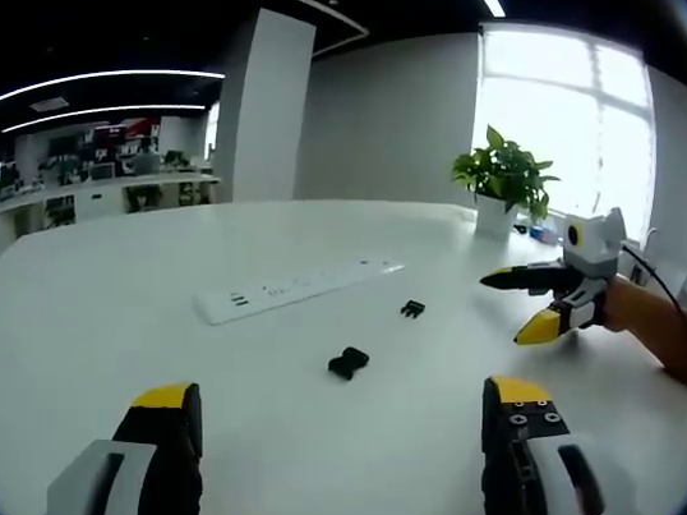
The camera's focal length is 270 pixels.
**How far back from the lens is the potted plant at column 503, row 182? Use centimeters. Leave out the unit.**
68.2

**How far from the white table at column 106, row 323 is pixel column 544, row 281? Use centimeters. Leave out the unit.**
49.0

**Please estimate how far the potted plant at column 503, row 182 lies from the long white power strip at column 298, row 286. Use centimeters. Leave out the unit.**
69.5

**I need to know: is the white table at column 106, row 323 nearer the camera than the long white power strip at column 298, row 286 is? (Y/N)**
Y

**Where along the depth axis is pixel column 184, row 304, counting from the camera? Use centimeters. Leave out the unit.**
23.7

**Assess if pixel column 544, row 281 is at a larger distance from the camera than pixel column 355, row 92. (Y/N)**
N

